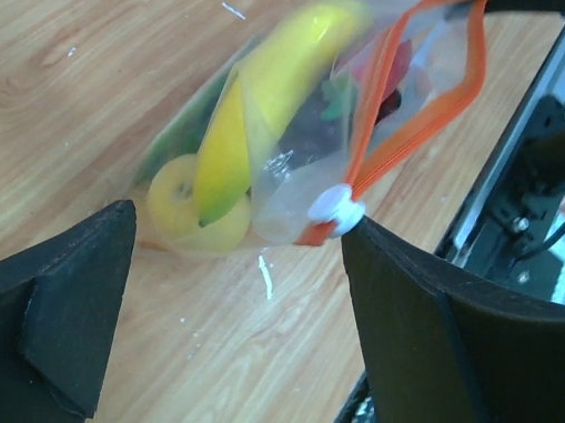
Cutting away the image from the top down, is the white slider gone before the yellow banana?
no

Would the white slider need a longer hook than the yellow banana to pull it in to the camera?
no

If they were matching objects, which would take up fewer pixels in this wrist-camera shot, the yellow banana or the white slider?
the yellow banana

